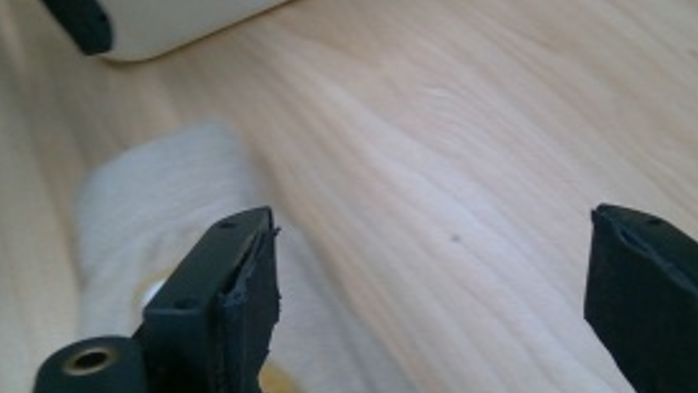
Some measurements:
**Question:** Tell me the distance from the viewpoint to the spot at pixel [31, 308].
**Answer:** 24.4 centimetres

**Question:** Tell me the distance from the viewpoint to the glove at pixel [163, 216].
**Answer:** 22.7 centimetres

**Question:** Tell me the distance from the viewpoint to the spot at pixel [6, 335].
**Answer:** 23.7 centimetres

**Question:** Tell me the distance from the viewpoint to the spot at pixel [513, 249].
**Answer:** 23.9 centimetres

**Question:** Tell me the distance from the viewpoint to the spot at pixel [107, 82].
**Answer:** 31.9 centimetres

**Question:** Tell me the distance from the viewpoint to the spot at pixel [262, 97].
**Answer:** 30.3 centimetres

